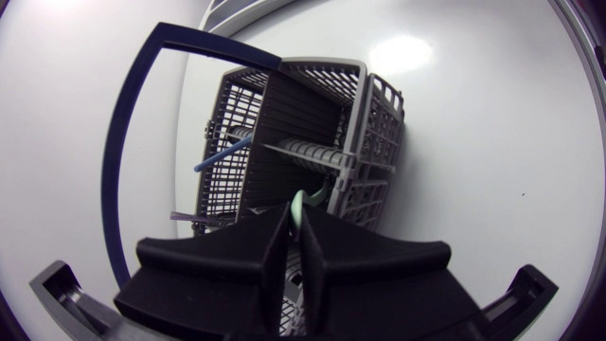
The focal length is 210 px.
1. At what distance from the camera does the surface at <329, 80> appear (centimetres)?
14.6 cm
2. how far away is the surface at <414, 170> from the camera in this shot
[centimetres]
18.2 cm
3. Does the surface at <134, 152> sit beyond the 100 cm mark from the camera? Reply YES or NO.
NO
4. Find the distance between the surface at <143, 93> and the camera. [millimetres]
524 mm
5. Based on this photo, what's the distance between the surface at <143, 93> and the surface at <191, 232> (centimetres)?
44.0 cm
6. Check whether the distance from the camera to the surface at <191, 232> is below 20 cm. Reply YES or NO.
NO
